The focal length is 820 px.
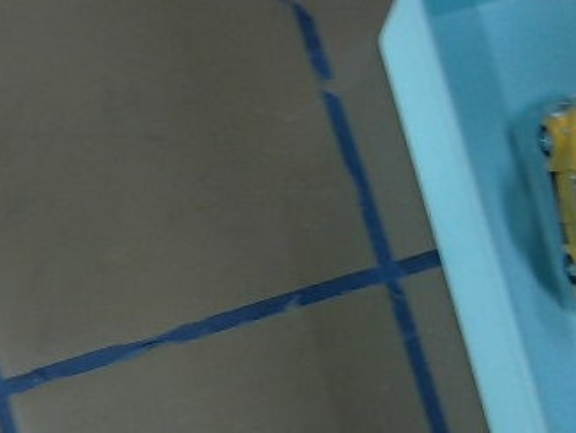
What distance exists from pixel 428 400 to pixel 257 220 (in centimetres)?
14.4

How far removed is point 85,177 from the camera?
1.528 feet

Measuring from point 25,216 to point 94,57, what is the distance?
0.332 ft

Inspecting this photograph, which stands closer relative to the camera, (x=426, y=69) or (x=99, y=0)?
(x=426, y=69)

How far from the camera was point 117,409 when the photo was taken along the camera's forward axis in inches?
18.02

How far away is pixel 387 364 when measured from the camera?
1.567 feet

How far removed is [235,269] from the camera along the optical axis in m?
0.472

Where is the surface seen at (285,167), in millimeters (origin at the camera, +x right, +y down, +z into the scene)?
(-2, -29, 480)

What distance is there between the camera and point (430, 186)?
46.7cm

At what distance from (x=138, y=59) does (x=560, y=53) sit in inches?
9.91

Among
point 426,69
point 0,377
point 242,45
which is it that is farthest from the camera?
point 242,45

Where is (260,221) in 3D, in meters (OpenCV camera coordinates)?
(-0.016, 0.003, 0.476)

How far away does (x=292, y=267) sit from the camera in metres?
0.476

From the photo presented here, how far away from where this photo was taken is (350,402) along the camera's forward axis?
473 mm

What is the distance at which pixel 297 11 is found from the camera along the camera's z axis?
0.488 m

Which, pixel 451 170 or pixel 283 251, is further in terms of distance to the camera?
pixel 283 251

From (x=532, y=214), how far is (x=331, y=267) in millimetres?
124

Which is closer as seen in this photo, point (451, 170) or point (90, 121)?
point (451, 170)

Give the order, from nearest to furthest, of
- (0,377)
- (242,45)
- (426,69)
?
(426,69) < (0,377) < (242,45)

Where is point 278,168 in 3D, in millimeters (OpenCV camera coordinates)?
(-6, -28, 479)

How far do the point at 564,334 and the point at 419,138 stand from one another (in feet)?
0.481

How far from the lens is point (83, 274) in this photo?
18.17 inches

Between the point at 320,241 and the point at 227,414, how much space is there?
4.47 inches
